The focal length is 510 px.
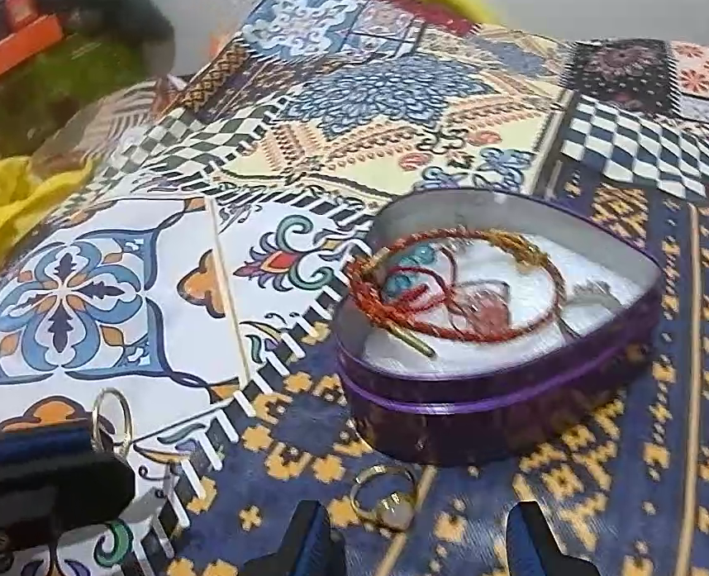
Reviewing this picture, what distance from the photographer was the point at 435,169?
0.817 feet

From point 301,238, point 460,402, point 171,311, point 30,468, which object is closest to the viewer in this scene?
point 30,468

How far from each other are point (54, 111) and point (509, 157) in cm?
153.9

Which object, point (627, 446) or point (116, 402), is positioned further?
point (116, 402)

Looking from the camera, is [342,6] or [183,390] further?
[342,6]

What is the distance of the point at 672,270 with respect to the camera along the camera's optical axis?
6.93 inches

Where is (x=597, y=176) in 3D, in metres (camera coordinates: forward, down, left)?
(0.237, -0.062, -0.120)

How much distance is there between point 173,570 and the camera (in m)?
0.119

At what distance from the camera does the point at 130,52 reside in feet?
5.004

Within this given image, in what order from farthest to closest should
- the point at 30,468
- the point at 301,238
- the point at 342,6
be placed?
1. the point at 342,6
2. the point at 301,238
3. the point at 30,468

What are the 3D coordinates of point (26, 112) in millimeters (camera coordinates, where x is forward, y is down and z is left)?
(1326, -613, 1049)

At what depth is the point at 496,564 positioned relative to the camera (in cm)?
10.6

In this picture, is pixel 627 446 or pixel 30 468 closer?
pixel 30 468

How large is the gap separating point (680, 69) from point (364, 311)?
0.615 m

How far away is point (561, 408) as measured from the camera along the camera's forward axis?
0.413 ft

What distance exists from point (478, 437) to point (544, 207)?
0.090 metres

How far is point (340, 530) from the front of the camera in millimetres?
122

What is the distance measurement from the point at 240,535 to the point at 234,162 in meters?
0.223

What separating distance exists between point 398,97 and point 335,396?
205 mm

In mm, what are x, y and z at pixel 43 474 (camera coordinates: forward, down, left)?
(93, 37, 71)

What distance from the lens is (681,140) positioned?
0.274 metres

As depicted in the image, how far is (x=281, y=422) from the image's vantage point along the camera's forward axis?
0.154 m

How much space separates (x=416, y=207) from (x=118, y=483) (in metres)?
0.136
